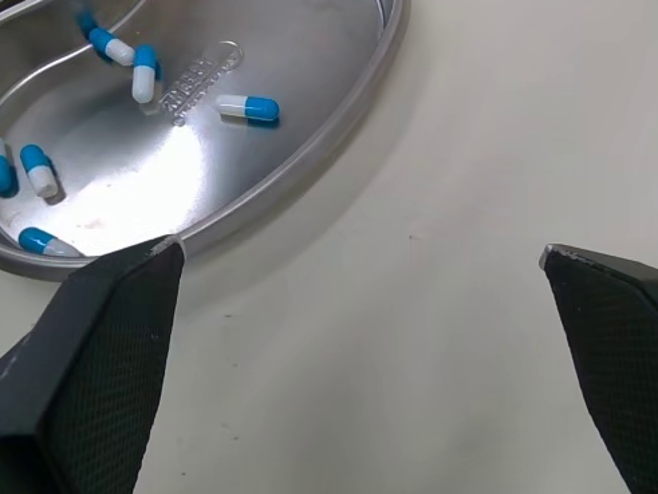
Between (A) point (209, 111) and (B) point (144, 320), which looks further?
(A) point (209, 111)

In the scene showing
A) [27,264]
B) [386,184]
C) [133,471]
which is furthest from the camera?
[386,184]

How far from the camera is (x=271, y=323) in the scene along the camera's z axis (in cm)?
15.8

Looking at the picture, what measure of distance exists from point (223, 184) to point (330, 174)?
0.036 meters

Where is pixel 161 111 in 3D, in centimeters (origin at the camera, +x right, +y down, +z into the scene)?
(-5.9, -4.8, 18.2)

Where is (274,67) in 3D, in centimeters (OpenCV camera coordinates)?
(-2.0, -6.6, 18.9)

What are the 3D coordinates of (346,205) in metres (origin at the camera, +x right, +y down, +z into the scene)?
(0.006, -0.014, 0.171)

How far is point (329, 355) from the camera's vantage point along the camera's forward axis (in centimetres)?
15.3

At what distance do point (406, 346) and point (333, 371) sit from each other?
2.2 centimetres

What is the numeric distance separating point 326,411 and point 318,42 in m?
0.131

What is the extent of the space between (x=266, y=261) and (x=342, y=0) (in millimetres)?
109

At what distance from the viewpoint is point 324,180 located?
6.86 inches

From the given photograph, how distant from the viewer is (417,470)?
0.135 meters

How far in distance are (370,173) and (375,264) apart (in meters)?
0.032

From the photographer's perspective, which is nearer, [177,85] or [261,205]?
[261,205]

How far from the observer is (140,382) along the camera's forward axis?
0.251ft

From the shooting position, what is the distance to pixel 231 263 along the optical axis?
0.540ft

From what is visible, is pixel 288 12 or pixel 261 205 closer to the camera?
pixel 261 205

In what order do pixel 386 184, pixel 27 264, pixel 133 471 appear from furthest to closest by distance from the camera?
1. pixel 386 184
2. pixel 27 264
3. pixel 133 471

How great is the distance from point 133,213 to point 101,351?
0.366 feet

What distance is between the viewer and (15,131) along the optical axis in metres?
0.175

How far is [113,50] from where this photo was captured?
18.3 cm

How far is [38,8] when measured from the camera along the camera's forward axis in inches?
6.69
